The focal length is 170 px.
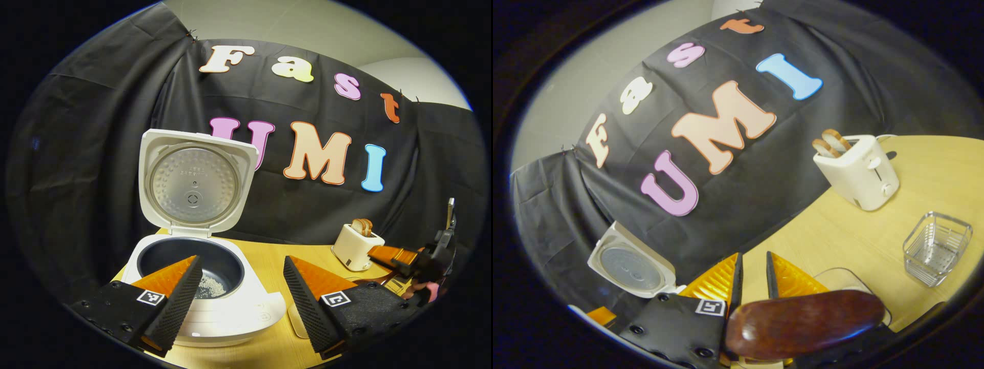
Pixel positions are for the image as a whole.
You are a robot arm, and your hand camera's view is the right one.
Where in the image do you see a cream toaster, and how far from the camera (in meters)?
[858, 172], 0.276 meters

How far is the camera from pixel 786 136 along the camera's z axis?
59.8 centimetres

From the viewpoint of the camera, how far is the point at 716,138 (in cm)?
63.4

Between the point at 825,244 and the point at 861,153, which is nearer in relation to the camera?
the point at 861,153

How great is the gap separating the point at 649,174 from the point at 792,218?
69.6 centimetres

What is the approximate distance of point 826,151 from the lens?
1.241 ft

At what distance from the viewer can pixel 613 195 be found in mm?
715

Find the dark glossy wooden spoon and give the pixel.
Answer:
[804, 323]

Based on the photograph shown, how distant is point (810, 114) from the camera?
1.836 feet

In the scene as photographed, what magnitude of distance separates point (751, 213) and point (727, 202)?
113mm

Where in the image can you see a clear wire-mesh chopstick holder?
[936,247]

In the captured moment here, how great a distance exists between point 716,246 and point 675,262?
0.888 ft

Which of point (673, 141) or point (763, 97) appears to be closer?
point (763, 97)

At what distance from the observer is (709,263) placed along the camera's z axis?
0.73m

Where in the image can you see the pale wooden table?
(939, 169)

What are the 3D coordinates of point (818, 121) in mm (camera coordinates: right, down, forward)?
(313, -294, 554)

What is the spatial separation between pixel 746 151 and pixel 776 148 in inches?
4.69

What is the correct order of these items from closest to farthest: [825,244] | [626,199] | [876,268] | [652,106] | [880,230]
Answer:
[876,268] < [880,230] < [825,244] < [652,106] < [626,199]

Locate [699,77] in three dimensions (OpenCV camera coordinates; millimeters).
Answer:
(-197, -564, 599)

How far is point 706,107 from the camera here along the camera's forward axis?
617mm

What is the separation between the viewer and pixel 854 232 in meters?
0.32
